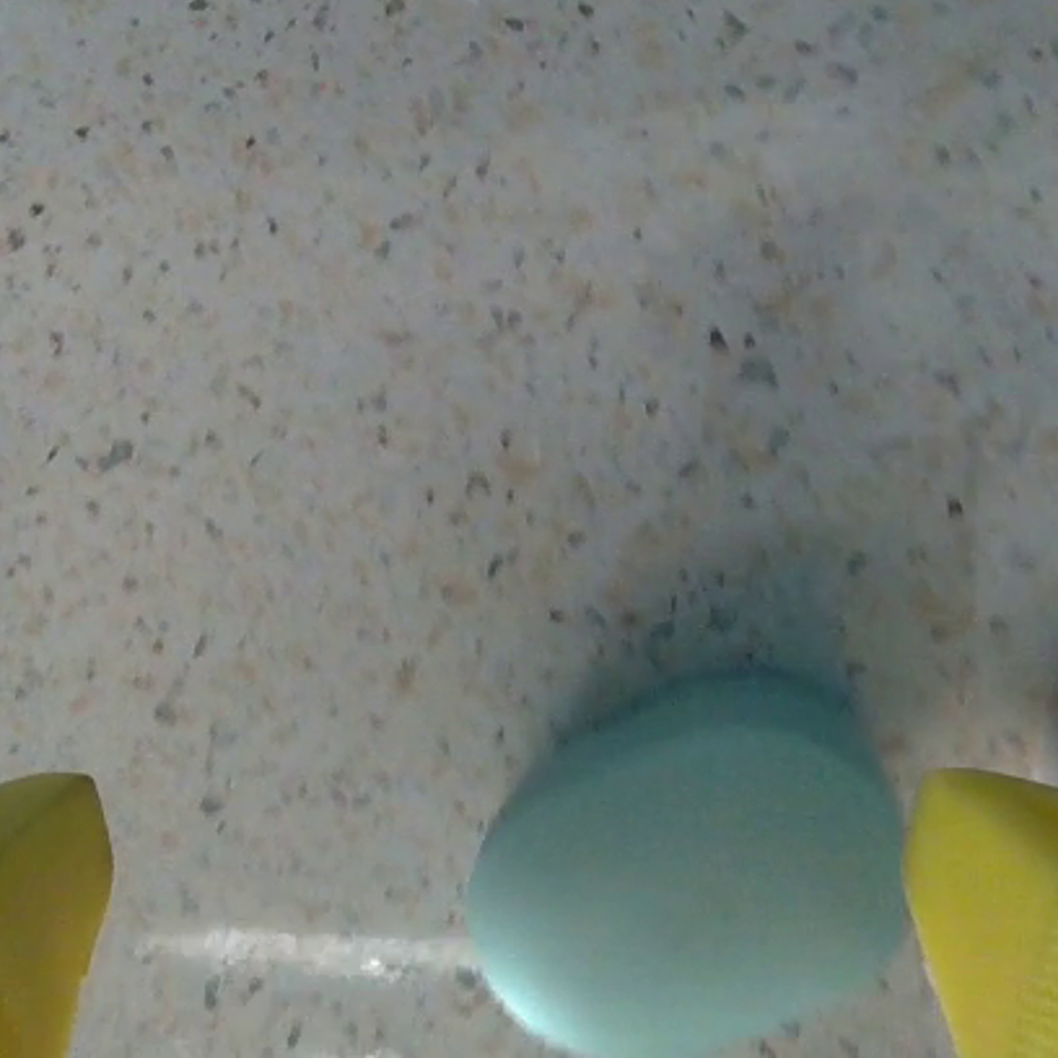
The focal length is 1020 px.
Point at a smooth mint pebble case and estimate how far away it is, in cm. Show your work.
Pixel: (693, 864)
Opposite edges: (479, 963), (887, 784)
Size in the image = √((887 − 479)² + (963 − 784)²) = 446 px
Real size ≈ 5.9 cm
Distance = focal length × real size / size in the image = 1020 × 5.9 / 446 = 13.5 cm
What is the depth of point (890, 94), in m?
0.131
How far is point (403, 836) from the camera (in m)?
0.163
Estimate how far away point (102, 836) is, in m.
0.093
